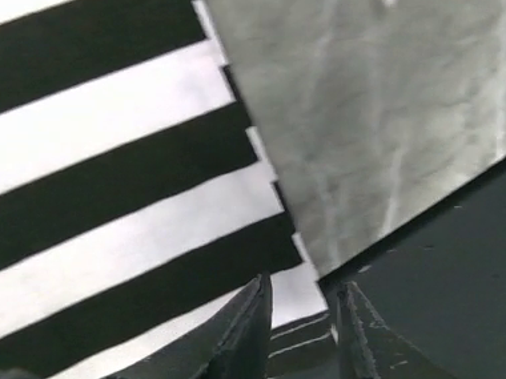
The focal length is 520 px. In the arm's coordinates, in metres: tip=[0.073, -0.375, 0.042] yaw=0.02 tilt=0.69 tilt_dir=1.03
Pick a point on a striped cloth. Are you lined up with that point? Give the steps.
Striped cloth: at (91, 201)
Where the gripper would land if lowered vertically: (270, 256)
Gap right in the picture ≈ -0.054 m
Gap up in the picture ≈ 0.024 m
Picture right, in the arm's axes = (cos(yaw), sin(yaw)) = (cos(0.02), sin(0.02)) = (1.000, 0.020)
Picture up, in the arm's axes = (-sin(yaw), cos(yaw)) = (-0.020, 1.000)
Move = gap right × picture right + gap up × picture up = -0.054 × (1.000, 0.020) + 0.024 × (-0.020, 1.000) = (-0.054, 0.023) m
Goal = tip + move = (0.073, -0.375) + (-0.054, 0.023) = (0.019, -0.352) m
Length of the move = √((-0.054)² + 0.023²) = 0.059 m
Lined up (within 0.02 m)? 0.059 ≥ 0.02, so no
